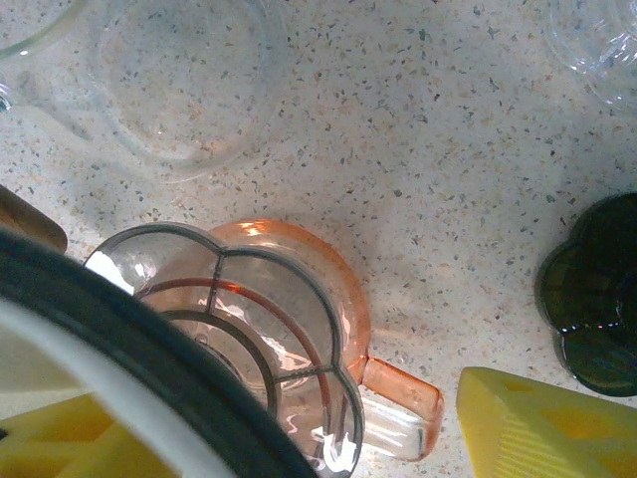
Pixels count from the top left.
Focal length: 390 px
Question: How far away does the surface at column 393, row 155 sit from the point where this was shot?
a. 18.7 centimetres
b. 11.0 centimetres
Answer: a

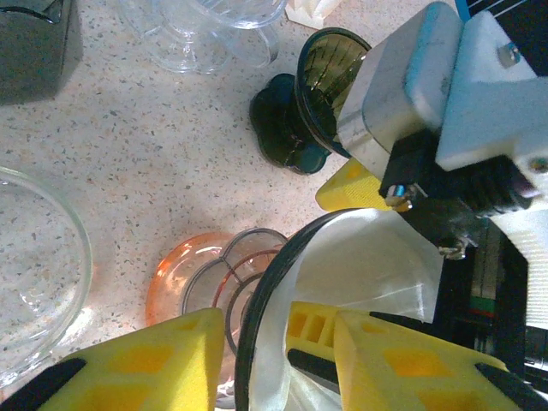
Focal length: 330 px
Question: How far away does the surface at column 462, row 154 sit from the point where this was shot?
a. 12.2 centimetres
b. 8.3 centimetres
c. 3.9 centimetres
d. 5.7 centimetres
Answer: d

